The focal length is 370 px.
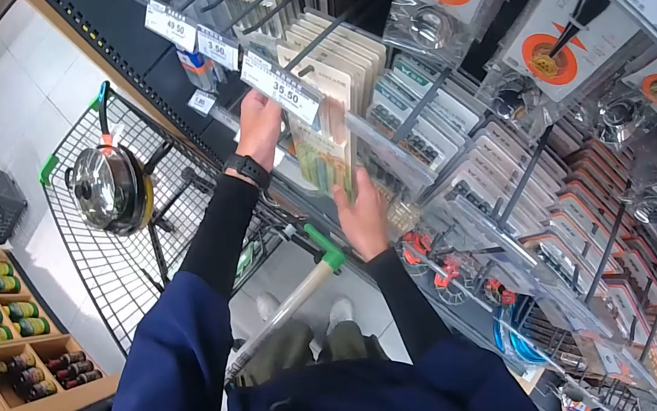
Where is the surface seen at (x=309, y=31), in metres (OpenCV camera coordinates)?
(-0.023, -0.210, 0.406)

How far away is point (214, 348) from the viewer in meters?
0.38

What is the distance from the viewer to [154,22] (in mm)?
390

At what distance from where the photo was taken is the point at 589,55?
0.18 meters

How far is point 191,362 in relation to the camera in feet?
1.13

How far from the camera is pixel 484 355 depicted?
1.302 feet

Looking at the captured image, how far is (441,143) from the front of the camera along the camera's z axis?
0.39m

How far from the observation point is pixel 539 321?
2.841 feet

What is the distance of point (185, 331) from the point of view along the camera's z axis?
1.180 feet

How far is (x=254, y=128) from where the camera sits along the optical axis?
0.44m
